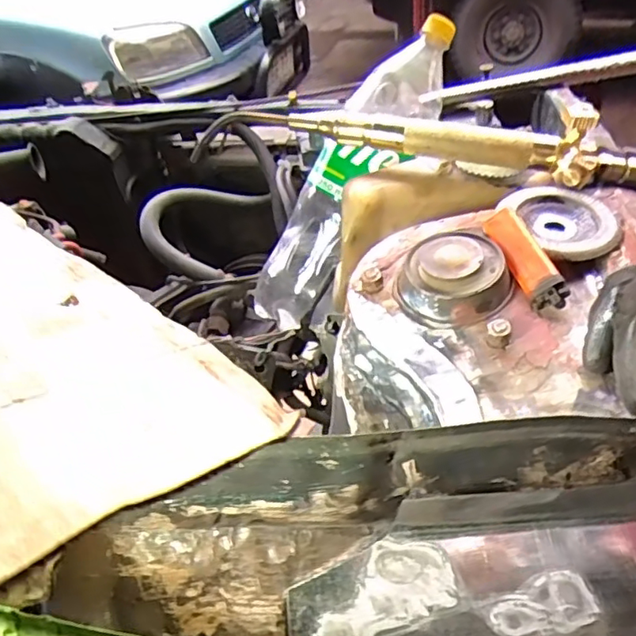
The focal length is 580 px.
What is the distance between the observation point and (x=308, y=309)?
1.978 feet

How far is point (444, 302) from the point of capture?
0.364 meters

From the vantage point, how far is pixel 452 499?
0.281 meters

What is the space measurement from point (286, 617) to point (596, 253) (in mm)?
295

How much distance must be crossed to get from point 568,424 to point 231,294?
19.24 inches

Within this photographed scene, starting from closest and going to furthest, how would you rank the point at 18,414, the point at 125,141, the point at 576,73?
the point at 18,414, the point at 576,73, the point at 125,141

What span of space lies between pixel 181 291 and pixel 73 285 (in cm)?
52.6

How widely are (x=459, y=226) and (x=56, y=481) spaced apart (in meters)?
0.367

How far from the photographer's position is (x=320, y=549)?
0.288 metres

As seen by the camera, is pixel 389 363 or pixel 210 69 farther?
pixel 210 69

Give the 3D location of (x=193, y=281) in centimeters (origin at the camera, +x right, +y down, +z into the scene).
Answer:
(-14.8, -4.3, 69.9)

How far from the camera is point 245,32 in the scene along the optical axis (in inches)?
97.32

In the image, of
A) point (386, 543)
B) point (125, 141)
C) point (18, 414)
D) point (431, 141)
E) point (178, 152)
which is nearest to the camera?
point (18, 414)

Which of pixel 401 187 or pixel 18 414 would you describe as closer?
pixel 18 414

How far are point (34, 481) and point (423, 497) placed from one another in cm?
20.0

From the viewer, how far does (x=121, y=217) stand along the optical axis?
0.794 meters

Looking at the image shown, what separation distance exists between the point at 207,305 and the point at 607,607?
1.717 ft

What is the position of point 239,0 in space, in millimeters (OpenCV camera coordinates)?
(-326, -1322, 2497)

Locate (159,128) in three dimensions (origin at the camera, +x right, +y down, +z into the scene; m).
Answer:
(-0.220, -0.262, 0.827)

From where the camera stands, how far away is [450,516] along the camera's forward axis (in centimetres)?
28.3

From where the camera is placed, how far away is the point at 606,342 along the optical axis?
32.4 centimetres

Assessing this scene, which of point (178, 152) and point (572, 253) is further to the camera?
point (178, 152)

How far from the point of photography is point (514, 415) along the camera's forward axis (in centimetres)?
33.2
